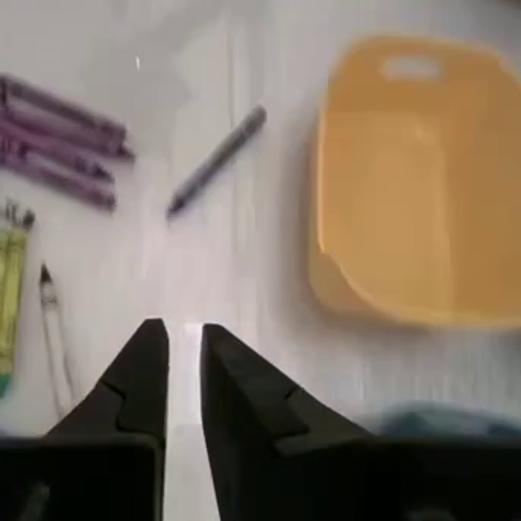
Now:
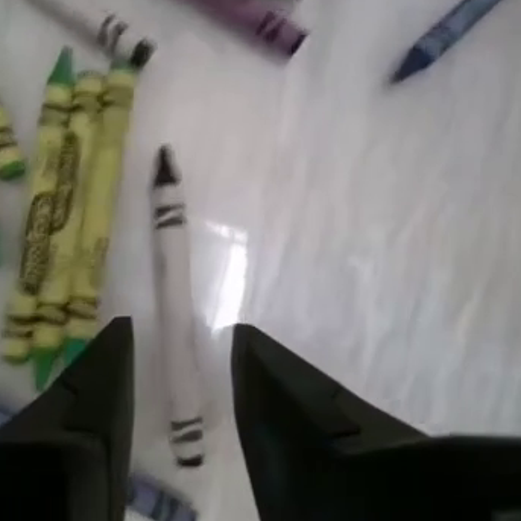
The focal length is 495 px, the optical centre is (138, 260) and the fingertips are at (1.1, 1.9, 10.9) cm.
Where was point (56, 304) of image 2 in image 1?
out of view
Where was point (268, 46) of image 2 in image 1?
[97, 205]
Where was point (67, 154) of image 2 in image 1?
out of view
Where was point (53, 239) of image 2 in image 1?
out of view
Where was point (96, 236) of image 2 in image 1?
[9, 315]
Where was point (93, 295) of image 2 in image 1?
[9, 347]
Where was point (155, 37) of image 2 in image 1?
[34, 208]
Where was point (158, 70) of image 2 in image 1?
[39, 225]
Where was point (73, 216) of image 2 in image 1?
out of view
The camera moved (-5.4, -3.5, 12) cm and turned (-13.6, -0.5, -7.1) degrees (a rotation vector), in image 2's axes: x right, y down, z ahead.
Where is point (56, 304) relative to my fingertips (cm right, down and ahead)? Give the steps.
Match in image 1: out of view, so can't triangulate
Depth: about 13.7 cm
Right of the camera = (x - centre x) * depth / focal length = (56 - 138) * 13.7 / 495 = -2.3 cm
Down from the camera = (y - centre y) * depth / focal length = (304 - 260) * 13.7 / 495 = 1.2 cm
Offset = (right, down, depth) - fingertips = (-2.3, 1.2, 13.7) - (1.1, 1.9, 10.9) = (-3.4, -0.7, 2.8) cm
If I closed now, would that point be between the fingertips? no
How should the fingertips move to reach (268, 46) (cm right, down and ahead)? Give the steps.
Match in image 1: (97, 205)
Lens distortion: small
Without the rotation = (97, 205) rotated by (13.6, 0.5, 7.1) degrees = (114, 76)
Shift in x = 114 - 268 = -154 px
Pixels from centre = 114 - 138 = -24 px
Depth = (focal length * move right - pixels from centre * move ahead) / shift = (495 * (-5.4) - (-24) * 12) / (-154) = (-2673 - (-288)) / (-154) = -2385 / (-154) = 15.5 cm
Right of the camera = (x - centre x) * depth / focal length = (268 - 138) * 15.5 / 495 = 4.1 cm
Down from the camera = (y - centre y) * depth / focal length = (46 - 260) * 15.5 / 495 = -6.7 cm
Offset = (right, down, depth) - fingertips = (4.1, -6.7, 15.5) - (1.1, 1.9, 10.9) = (3.0, -8.6, 4.6) cm
If I closed now, would that point be between the fingertips? no
